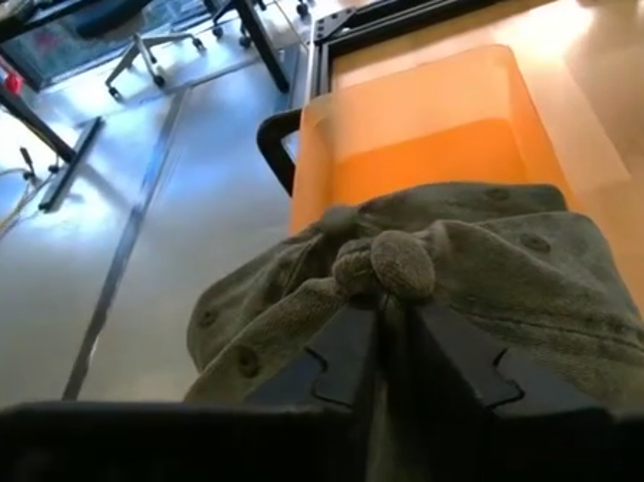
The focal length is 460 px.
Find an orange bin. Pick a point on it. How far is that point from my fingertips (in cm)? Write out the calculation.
Where the fingertips would meet: pixel (394, 310), depth ≈ 11.0 cm
Orange bin: pixel (437, 124), depth ≈ 43.2 cm
Forward = object depth - fingertip depth = 43.2 - 11.0 = 32.2 cm
Right of the fingertips ≈ 7.1 cm
Down from the fingertips ≈ -11.7 cm
Distance = √(forward² + right² + down²) = √(32.2² + 7.1² + (-11.7)²) = 35.0 cm
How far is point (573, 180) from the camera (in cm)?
35.4
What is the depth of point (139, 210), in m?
2.14
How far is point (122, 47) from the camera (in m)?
3.33
